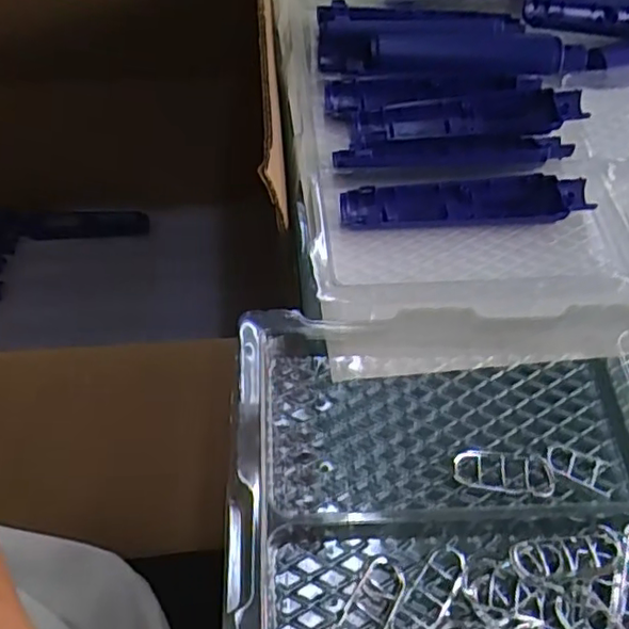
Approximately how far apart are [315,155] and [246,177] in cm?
36.8

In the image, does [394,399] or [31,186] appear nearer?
[394,399]

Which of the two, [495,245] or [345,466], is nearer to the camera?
[345,466]

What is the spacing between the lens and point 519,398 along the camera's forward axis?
377 mm

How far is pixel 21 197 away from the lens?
2.767 feet

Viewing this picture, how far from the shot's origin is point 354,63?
51.8 centimetres

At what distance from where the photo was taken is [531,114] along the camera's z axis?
1.631 ft

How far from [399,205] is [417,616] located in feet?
0.86

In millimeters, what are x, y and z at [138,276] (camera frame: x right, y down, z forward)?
(-224, -48, 829)

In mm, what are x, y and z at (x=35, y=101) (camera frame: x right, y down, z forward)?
(-311, -237, 729)

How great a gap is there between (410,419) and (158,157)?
562 mm

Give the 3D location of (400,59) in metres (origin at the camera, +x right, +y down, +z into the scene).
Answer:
(0.069, -0.206, 0.528)

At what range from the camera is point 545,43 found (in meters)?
0.54

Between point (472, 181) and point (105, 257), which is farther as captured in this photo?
point (105, 257)

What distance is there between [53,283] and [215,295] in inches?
8.09

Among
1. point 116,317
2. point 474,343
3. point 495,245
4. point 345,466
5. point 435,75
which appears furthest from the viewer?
point 116,317

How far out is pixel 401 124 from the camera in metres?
0.49

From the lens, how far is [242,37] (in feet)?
2.12

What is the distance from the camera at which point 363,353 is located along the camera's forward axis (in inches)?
15.09

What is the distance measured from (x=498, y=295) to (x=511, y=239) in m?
0.06

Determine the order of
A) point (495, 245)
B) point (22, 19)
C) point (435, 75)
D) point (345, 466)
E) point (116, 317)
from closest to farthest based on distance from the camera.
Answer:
point (345, 466)
point (495, 245)
point (435, 75)
point (22, 19)
point (116, 317)

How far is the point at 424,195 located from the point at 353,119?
8.9cm

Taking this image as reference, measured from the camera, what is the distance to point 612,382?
0.39m
